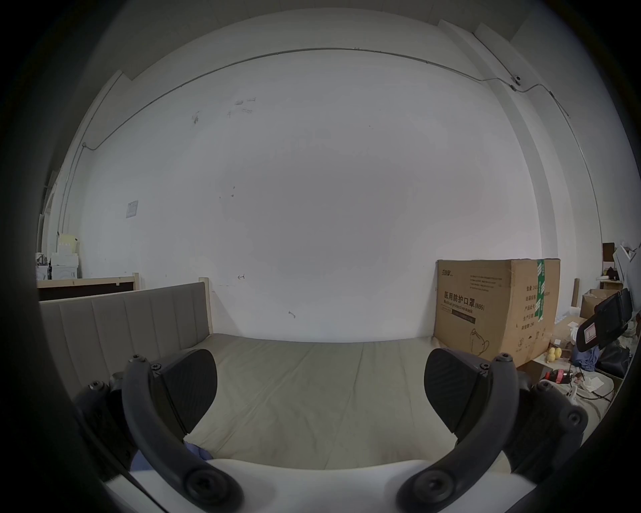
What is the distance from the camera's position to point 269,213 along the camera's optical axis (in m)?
1.15

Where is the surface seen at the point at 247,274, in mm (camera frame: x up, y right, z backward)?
(-112, -466, -1146)

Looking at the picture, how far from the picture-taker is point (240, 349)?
91.7 centimetres

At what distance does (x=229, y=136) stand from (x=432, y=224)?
163.0 cm

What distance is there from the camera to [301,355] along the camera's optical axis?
35.33 inches

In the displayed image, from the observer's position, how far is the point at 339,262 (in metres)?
1.11

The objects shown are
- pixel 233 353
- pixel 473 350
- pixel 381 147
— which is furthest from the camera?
pixel 381 147

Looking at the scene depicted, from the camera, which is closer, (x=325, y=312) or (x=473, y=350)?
(x=473, y=350)

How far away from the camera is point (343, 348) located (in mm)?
989

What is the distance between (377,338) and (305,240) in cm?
75.8

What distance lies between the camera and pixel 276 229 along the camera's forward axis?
114.4 cm

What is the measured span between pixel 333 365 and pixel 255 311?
612 mm

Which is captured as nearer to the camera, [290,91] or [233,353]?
[233,353]

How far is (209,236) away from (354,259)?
98.1 cm

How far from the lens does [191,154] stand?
1193 millimetres

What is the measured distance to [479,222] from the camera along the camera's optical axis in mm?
1052

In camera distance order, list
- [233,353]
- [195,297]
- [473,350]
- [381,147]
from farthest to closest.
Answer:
[381,147] > [195,297] > [233,353] > [473,350]

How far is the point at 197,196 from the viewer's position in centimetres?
117.7

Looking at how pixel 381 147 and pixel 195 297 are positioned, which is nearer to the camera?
pixel 195 297

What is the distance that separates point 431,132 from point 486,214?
754mm

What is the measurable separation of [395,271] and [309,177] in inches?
31.31

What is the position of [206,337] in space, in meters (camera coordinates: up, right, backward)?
(-0.529, -0.754, -1.028)

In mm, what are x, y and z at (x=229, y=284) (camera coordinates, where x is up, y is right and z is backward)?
(-178, -607, -1150)
